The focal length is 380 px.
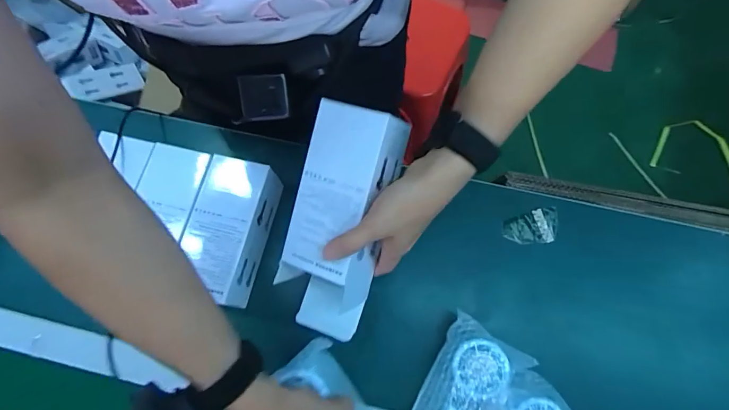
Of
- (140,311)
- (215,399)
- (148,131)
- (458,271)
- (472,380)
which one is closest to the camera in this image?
(140,311)

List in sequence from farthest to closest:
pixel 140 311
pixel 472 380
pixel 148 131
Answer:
pixel 148 131, pixel 472 380, pixel 140 311

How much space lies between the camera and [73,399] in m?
0.801

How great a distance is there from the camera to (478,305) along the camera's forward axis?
1.535 ft

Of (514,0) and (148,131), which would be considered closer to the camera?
(514,0)

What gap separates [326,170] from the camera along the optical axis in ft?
1.177

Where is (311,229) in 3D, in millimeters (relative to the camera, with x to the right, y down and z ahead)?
(-51, 23, 366)

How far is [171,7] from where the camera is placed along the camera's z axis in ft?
0.662

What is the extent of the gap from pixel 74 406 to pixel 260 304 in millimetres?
646

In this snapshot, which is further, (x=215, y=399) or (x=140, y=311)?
(x=215, y=399)

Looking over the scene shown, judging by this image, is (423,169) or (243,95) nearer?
(423,169)

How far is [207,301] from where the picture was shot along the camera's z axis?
30.4cm

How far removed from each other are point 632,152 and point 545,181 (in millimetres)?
1021

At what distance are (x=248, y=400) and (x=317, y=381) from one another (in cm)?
8.5

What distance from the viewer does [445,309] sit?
1.579 feet

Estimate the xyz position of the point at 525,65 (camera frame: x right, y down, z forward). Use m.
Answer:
(0.124, -0.108, 0.294)

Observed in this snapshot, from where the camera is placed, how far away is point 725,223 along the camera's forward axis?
1.633 feet

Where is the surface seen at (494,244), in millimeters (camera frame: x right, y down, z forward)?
(167, 50, 488)

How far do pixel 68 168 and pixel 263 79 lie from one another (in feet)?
0.668

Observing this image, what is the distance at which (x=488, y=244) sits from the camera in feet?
1.600

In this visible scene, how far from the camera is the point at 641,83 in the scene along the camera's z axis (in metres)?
1.349

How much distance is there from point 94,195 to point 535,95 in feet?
1.066

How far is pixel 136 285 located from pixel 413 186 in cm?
22.0
